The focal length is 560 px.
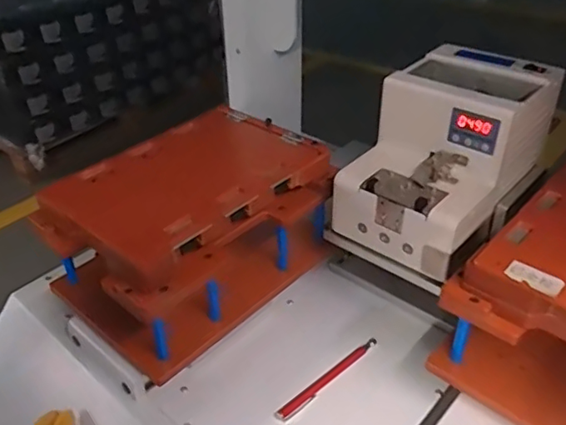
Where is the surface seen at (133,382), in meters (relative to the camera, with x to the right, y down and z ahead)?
(-0.145, 0.165, 0.537)

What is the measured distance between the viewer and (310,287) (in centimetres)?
66.7

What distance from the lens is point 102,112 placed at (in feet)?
7.523

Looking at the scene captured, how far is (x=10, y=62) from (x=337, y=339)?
183.0 centimetres

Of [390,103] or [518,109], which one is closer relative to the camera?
[518,109]

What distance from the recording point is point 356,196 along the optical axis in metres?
0.540

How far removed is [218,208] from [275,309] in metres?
0.183

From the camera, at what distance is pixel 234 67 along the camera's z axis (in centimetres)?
77.9

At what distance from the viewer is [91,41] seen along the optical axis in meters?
2.098

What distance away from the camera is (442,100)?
525 mm

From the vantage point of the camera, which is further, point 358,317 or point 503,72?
point 358,317

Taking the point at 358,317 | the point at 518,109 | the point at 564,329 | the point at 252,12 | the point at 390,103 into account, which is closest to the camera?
the point at 564,329

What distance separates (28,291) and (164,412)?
253mm

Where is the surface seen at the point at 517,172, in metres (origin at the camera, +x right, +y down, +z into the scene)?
(0.228, -0.039, 0.557)

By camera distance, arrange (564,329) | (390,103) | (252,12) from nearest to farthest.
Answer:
(564,329) < (390,103) < (252,12)

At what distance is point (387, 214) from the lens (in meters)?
0.529

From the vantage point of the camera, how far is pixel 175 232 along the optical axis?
0.469 metres

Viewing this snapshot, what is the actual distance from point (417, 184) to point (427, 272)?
0.083m

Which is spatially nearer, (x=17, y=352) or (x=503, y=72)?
(x=503, y=72)

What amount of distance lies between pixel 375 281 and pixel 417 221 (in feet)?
0.590

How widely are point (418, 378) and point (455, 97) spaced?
27.3 cm

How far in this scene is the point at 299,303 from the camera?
64.4 centimetres

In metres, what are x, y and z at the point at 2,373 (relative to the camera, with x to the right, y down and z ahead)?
(-0.327, 0.188, 0.636)
